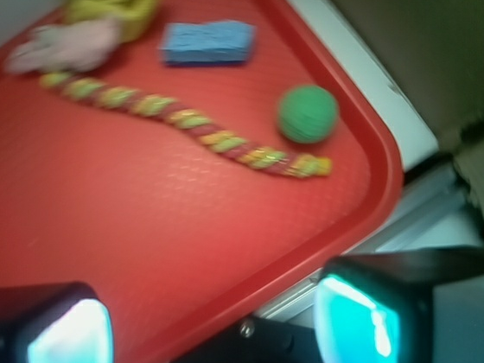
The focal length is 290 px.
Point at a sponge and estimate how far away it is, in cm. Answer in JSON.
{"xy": [207, 42], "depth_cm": 22.1}
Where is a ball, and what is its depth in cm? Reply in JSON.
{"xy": [308, 114], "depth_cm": 18.9}
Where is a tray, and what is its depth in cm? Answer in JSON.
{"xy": [168, 238], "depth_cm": 21.9}
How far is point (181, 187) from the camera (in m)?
0.22
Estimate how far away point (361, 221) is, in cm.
19.8
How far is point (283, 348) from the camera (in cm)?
18.3
